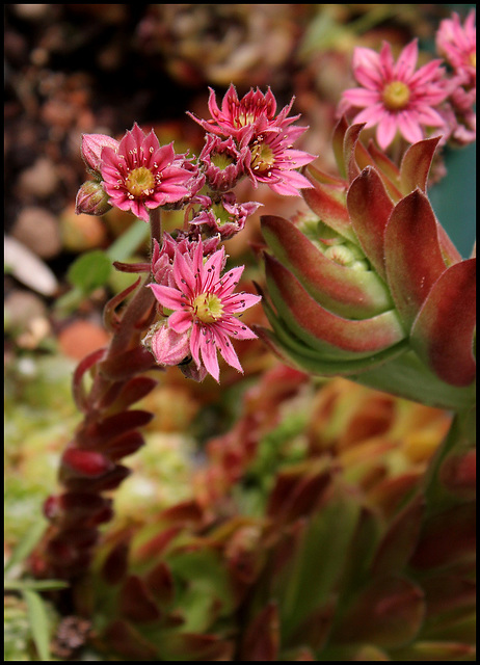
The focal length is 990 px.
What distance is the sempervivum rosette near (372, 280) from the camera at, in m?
Depth: 0.198 m.
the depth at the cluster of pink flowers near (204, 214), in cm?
16.7 cm or so.
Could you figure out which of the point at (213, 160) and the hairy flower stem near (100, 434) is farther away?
I'd go with the hairy flower stem near (100, 434).
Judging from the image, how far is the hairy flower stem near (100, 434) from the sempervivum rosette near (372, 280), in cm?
6.4 cm or so.
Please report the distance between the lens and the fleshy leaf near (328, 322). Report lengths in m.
Around 0.192 m.
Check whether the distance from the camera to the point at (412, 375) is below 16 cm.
Nope.
